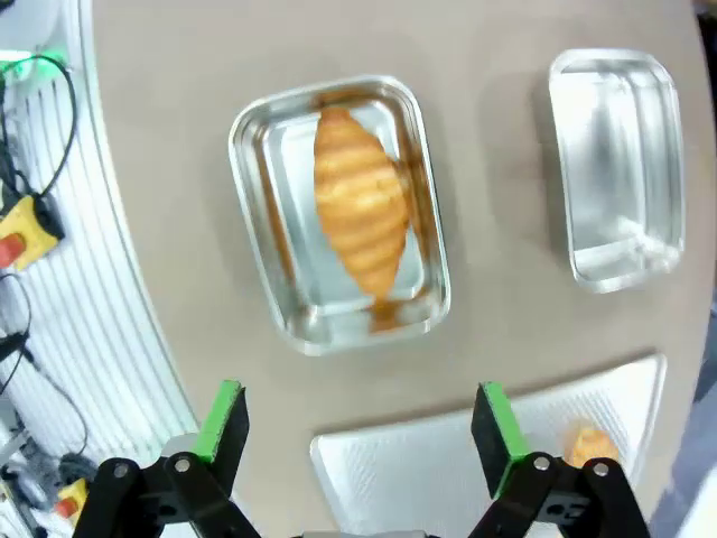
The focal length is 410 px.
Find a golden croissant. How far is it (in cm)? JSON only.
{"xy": [360, 193], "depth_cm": 27.1}
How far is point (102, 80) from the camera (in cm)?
28.1
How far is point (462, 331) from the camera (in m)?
0.356
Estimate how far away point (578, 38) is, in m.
0.273
